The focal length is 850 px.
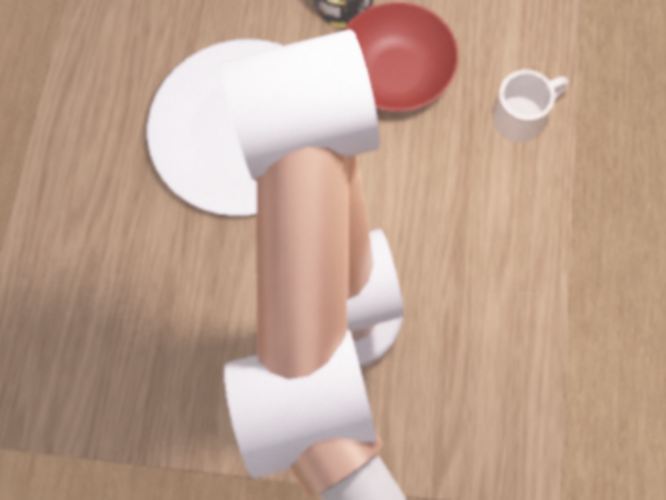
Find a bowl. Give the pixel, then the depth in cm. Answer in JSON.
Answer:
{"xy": [404, 53], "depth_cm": 123.6}

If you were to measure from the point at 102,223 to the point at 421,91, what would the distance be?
1.599ft

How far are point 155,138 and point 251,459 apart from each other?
61.5 cm

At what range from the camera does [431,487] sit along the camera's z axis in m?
1.07

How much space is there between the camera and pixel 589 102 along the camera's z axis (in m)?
1.96

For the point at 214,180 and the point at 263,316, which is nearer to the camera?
the point at 263,316

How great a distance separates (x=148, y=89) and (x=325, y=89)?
2.091ft

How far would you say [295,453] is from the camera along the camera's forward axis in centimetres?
73.1

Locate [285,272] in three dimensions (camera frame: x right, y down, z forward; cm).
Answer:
(-3.9, 1.9, 71.3)

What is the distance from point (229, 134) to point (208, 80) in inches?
3.60

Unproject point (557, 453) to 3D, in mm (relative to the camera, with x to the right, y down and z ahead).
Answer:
(285, 258, 1076)

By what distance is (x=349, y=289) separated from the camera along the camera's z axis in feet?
2.96

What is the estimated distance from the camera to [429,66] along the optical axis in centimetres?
122.6

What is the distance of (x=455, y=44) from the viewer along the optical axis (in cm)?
118.5

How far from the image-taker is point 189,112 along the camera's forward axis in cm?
122.8

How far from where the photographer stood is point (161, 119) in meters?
1.22
